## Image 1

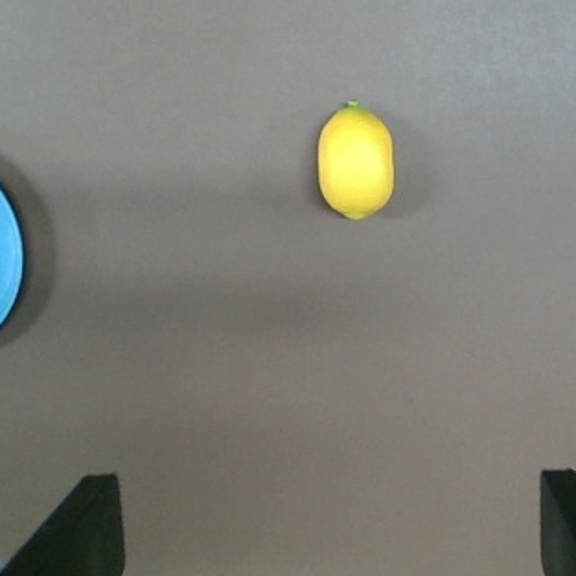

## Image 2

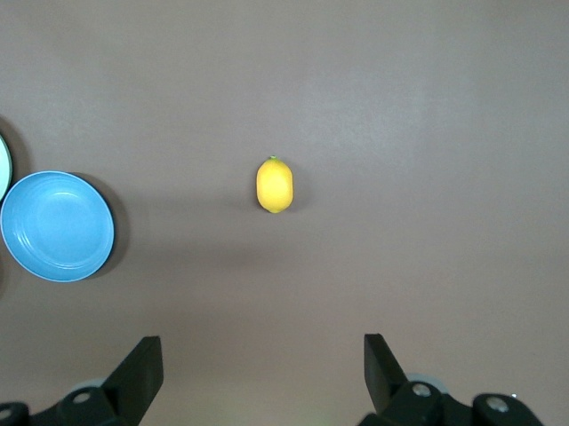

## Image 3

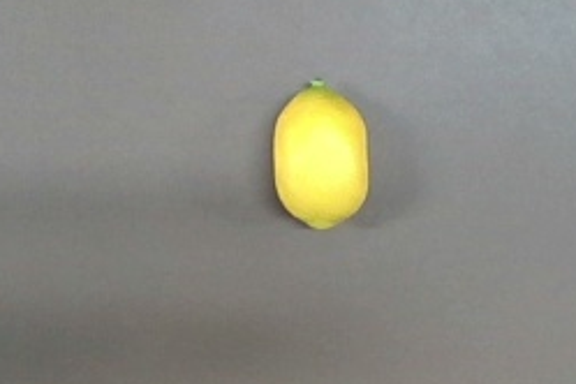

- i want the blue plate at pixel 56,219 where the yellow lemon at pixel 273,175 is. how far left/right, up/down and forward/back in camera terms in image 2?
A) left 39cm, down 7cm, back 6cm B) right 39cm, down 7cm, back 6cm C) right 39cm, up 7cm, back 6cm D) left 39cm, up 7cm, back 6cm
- C) right 39cm, up 7cm, back 6cm
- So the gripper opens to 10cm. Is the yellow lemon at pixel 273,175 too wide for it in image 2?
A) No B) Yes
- A) No
